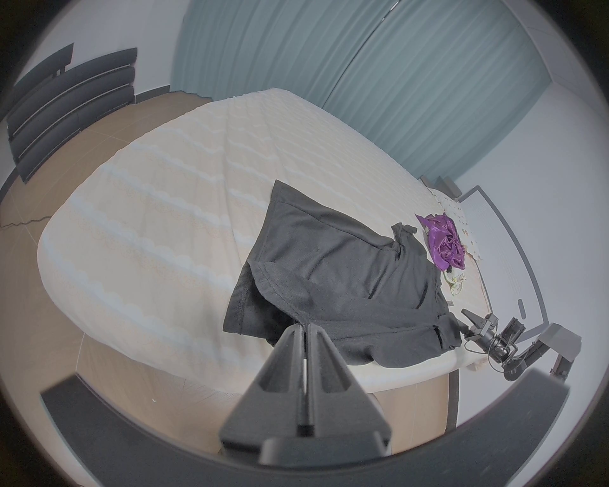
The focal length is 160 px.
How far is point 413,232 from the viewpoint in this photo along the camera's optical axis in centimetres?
49.0

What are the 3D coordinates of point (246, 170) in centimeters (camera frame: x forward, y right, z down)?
(29.6, -11.2, -14.2)

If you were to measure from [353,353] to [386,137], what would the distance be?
1.78m

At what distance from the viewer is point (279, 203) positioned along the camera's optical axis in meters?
0.27

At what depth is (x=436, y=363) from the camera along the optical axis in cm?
28.0

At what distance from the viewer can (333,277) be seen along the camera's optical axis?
9.94 inches

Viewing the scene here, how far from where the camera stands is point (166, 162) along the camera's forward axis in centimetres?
21.4

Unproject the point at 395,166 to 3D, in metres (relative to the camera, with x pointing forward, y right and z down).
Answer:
(1.045, 0.675, -0.562)

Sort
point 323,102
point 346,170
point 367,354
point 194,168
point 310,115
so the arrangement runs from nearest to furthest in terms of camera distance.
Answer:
point 367,354 → point 194,168 → point 346,170 → point 310,115 → point 323,102

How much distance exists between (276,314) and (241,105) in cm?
65.7

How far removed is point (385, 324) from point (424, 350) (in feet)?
0.47

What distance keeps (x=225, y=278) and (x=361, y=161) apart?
719 mm

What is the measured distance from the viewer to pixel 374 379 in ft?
0.67

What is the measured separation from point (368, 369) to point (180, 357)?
25.0cm

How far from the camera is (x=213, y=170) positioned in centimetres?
25.8

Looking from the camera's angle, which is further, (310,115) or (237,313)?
(310,115)

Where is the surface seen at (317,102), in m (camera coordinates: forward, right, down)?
(1.157, 0.123, -1.225)

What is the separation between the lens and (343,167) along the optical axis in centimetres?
51.1

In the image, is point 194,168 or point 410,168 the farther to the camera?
point 410,168

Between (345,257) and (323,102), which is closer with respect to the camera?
(345,257)

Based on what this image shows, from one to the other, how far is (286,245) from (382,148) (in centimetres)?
171.6

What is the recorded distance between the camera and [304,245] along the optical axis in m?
0.26

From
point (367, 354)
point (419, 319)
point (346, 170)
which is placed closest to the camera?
point (367, 354)
